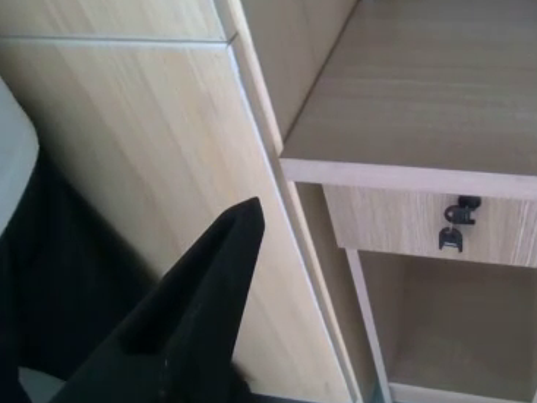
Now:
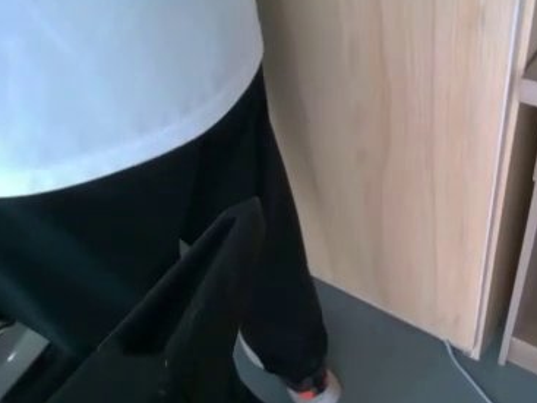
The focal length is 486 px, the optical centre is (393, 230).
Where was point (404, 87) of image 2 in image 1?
[165, 185]
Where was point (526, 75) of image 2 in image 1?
[284, 152]
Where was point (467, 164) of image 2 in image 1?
[266, 247]
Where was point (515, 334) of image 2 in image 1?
[391, 380]
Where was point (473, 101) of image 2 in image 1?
[242, 188]
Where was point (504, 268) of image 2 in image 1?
[355, 324]
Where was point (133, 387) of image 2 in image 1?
on the gripper
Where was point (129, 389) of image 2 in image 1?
on the gripper
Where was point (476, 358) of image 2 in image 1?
out of view
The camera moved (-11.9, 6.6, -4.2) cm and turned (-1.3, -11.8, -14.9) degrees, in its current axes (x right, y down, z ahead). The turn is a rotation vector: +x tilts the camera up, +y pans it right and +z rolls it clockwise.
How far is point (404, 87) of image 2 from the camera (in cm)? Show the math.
In image 1: (165, 185)
Lens distortion: small
Corrected for the turn = (165, 185) rotated by (1.3, 11.8, 14.9) degrees = (295, 136)
Shift in x = 295 - 404 = -109 px
Pixels from centre = 295 - 393 = -98 px
Depth = (focal length * move right - pixels from centre * move ahead) / shift = (486 * (-11.9) - (-98) * (-4.2)) / (-109) = (-5783.4 - 411.6) / (-109) = -6195 / (-109) = 56.8 cm
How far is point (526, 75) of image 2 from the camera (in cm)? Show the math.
In image 1: (284, 152)
Lens distortion: small
Corrected for the turn = (284, 152) rotated by (1.3, 11.8, 14.9) degrees = (409, 130)
Shift in x = 409 - 526 = -117 px
Pixels from centre = 409 - 393 = 16 px
Depth = (focal length * move right - pixels from centre * move ahead) / shift = (486 * (-11.9) - 16 * (-4.2)) / (-117) = (-5783.4 - (-67.2)) / (-117) = -5716.2 / (-117) = 48.9 cm
